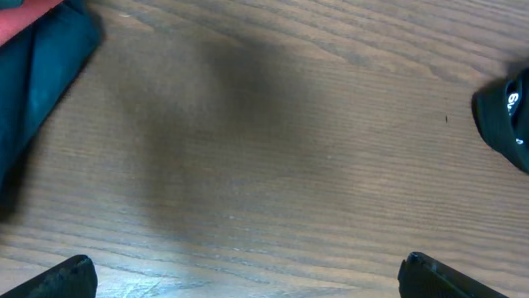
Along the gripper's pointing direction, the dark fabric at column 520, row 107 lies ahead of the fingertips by 7.8 inches.
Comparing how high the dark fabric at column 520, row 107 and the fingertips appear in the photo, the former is higher.
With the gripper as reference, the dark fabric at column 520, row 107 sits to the right.
